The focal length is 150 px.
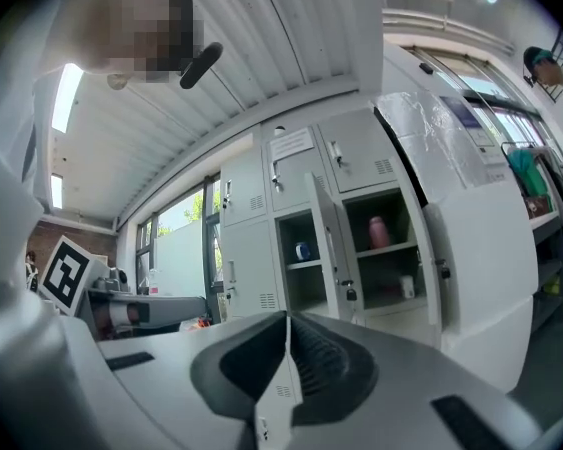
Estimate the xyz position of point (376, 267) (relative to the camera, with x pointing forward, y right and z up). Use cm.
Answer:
(72.9, 53.0, -23.3)

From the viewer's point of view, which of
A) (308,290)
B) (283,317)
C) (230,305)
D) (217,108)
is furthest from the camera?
(217,108)

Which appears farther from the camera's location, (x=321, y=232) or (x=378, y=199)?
(x=378, y=199)

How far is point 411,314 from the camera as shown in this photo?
361 millimetres

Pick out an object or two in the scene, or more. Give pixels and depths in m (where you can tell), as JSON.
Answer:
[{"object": "pink bottle", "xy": [378, 231], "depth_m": 0.547}, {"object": "wide white door", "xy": [474, 241]}, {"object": "narrow door", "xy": [328, 241], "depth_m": 0.320}, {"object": "blue cup", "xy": [304, 251], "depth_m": 0.641}, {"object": "white cup", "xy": [408, 287], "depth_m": 0.414}]

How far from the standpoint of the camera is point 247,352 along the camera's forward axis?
2.47 inches

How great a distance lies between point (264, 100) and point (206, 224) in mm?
1628

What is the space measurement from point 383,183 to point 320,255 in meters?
0.43

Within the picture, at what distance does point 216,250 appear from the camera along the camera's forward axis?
182.8 cm

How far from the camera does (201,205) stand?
212.6cm

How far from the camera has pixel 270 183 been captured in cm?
71.0

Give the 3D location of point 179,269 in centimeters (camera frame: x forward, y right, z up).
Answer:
(203.7, -158.1, -65.9)

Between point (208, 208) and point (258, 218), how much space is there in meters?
1.54

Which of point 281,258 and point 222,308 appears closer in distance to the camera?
point 281,258

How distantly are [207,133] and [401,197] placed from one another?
7.181 feet

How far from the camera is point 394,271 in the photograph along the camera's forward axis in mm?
687

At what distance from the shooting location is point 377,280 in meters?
0.71

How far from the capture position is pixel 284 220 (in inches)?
26.79
